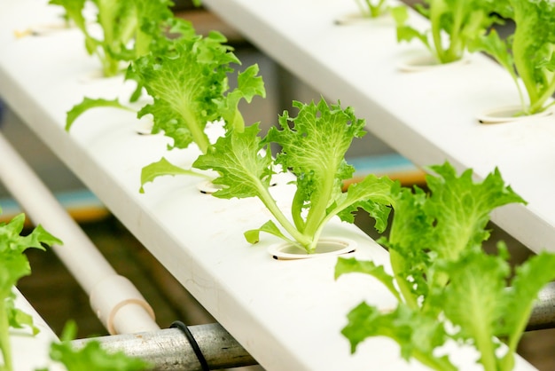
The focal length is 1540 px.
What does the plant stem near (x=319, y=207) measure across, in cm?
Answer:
~0.9 centimeters.
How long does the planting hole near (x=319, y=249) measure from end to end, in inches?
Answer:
~2.0 inches.
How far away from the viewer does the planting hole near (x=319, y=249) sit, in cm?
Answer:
~91.2 centimeters.
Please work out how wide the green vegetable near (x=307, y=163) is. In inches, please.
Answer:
~4.4 inches.
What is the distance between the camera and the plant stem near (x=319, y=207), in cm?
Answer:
~90.1 centimeters.
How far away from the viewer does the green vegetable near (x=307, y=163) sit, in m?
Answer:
~0.889 meters.
